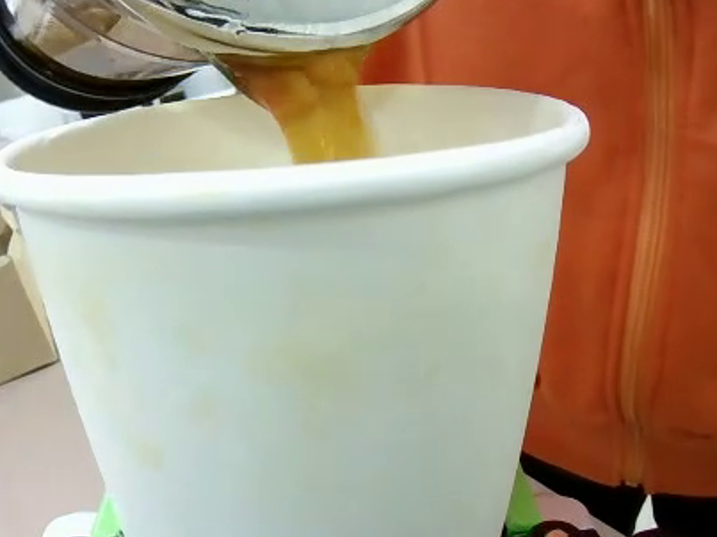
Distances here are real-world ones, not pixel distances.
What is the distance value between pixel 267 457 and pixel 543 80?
235 mm

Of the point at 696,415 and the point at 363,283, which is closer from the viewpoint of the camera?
the point at 363,283

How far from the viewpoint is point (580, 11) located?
0.239m

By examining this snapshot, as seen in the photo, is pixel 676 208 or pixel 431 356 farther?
pixel 676 208

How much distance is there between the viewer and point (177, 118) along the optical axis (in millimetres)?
127

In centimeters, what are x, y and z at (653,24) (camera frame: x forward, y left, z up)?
(22.2, -11.7, 9.4)

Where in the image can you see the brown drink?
(314, 111)

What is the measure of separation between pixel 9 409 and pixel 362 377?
1.357ft

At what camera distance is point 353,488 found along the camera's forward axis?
7.1cm

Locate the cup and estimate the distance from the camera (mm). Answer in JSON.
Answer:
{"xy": [296, 379], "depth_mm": 63}

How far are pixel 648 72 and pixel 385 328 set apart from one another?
22.0 centimetres

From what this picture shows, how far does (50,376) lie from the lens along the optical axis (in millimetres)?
429

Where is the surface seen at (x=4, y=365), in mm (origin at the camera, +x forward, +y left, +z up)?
(430, 263, -73)

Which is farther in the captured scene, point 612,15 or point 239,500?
point 612,15

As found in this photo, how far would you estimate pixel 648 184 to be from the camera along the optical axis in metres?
0.246

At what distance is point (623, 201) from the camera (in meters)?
0.256

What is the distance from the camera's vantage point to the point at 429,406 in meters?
0.069

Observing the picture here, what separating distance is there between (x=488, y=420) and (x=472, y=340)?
0.56 inches

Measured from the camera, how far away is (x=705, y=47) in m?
0.214
